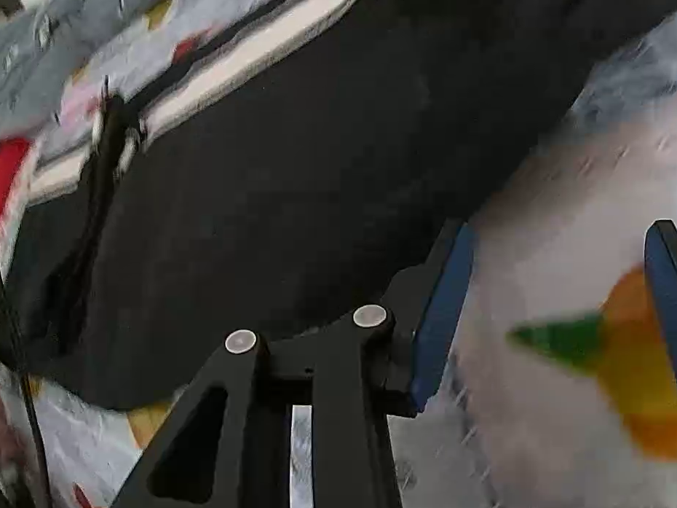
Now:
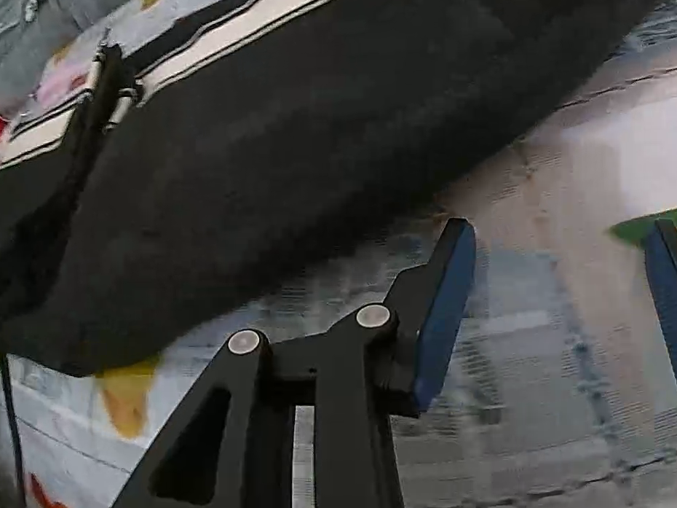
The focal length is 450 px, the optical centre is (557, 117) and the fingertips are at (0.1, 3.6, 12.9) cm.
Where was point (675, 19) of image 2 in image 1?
[628, 77]
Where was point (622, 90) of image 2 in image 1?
[561, 180]
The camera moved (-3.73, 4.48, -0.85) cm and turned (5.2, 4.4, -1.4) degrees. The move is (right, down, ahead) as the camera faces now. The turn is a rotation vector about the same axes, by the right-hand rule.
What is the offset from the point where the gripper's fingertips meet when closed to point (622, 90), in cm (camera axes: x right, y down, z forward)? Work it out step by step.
In image 1: (561, 180)
Lens distortion: small
Corrected for the turn = (561, 180) rotated by (-5.2, -4.4, 1.4) degrees = (524, 222)
Disparity in y = 222 - 90 = 132 px
Pixels from centre = 222 - 117 = 105 px
Depth = (focal length × move down - pixels from centre × move ahead) / disparity = (450 × 4.48 - 105 × (-0.85)) / 132 = (2016 - (-89.25)) / 132 = 2105.25 / 132 = 15.9 cm
Right of the camera = (x - centre x) × depth / focal length = (622 - 557) × 15.9 / 450 = 2.3 cm
Down from the camera = (y - centre y) × depth / focal length = (90 - 117) × 15.9 / 450 = -1.0 cm
From the fingertips = (right, down, depth) - fingertips = (2.3, -1.0, 15.9) - (0.1, 3.6, 12.9) = (2.2, -4.6, 3.0) cm
Is that point where the fingertips would close? no
